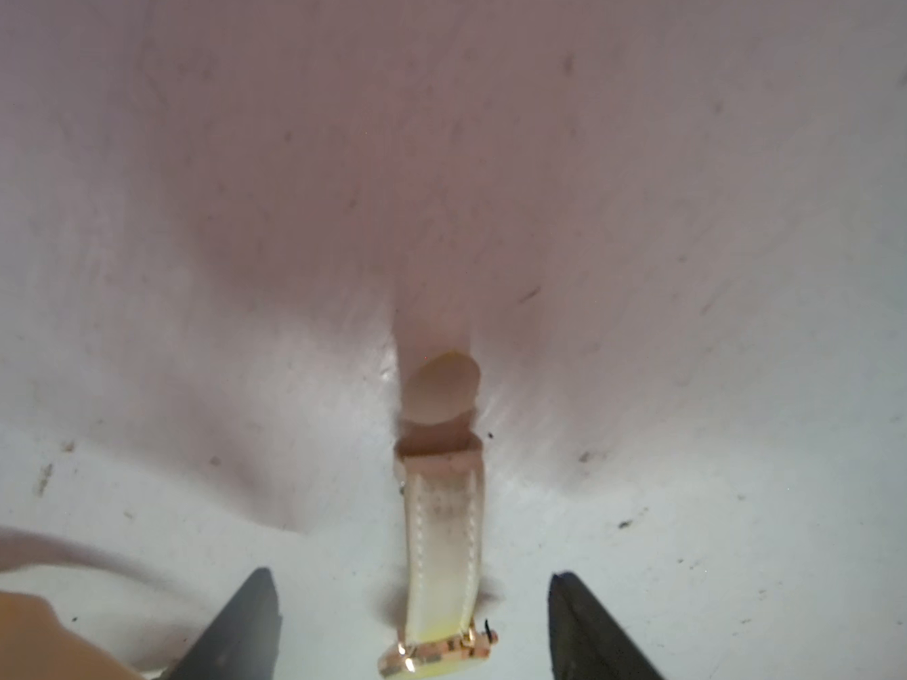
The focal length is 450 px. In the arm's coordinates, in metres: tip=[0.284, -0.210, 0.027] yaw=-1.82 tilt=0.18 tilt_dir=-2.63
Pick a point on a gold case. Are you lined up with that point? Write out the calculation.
Gold case: at (433, 657)
Where the gripper would land: (399, 523)
Gap right in the image ≈ 0.008 m
Gap up in the image ≈ -0.041 m
Image right, in the arm's axes = (cos(yaw), sin(yaw)) = (cos(-1.82), sin(-1.82)) = (-0.247, -0.969)
Image up, in the arm's axes = (-sin(yaw), cos(yaw)) = (0.969, -0.247)
Move = gap right · image right + gap up · image up = 0.008 · (-0.247, -0.969) + (-0.041) · (0.969, -0.247) = (-0.042, 0.002) m
New position = tip + move = (0.284, -0.210) + (-0.042, 0.002) = (0.242, -0.208) m
Distance to move = √((-0.042)² + 0.002²) = 0.042 m
Lined up (within 0.02 m)? 0.042 ≥ 0.02, so no
